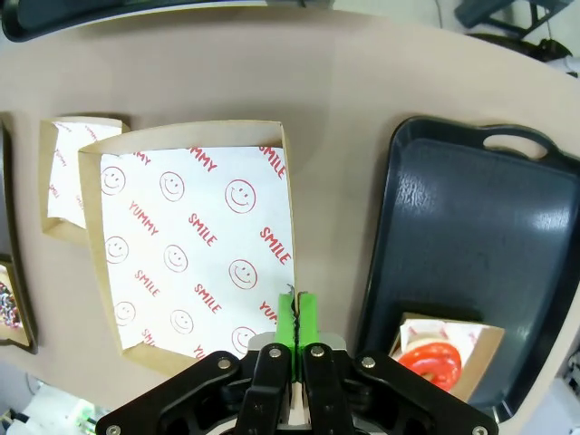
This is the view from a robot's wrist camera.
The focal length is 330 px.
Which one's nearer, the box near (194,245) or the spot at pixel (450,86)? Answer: The box near (194,245).
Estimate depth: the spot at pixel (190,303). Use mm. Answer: Roughly 184 mm.
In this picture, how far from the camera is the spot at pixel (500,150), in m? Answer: Roughly 0.289 m.
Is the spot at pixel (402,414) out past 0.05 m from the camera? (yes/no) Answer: Yes.
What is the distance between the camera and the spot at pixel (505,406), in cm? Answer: Roughly 37.1 cm.
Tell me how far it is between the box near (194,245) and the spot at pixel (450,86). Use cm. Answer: Roughly 27.9 cm.
